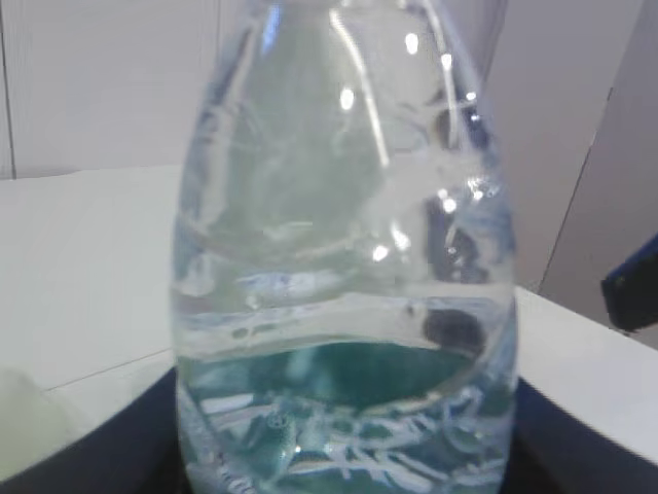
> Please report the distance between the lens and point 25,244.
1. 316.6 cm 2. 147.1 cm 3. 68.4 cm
3.
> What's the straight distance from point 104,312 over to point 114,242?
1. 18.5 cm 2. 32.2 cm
1.
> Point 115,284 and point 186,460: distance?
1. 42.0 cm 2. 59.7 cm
2.
